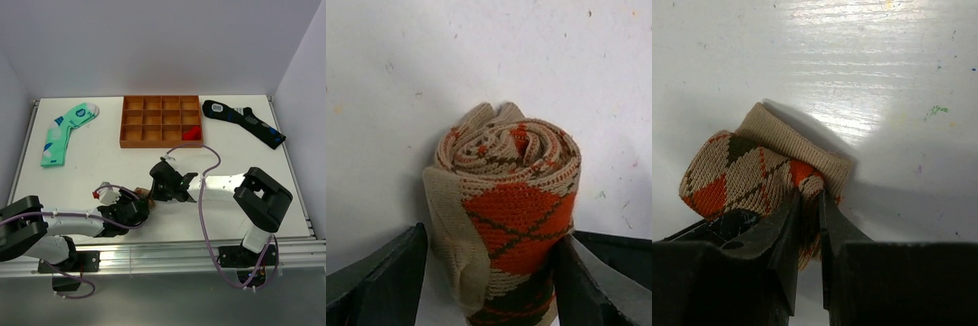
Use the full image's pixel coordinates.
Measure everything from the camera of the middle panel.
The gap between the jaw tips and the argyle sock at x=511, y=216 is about 0.03 meters.
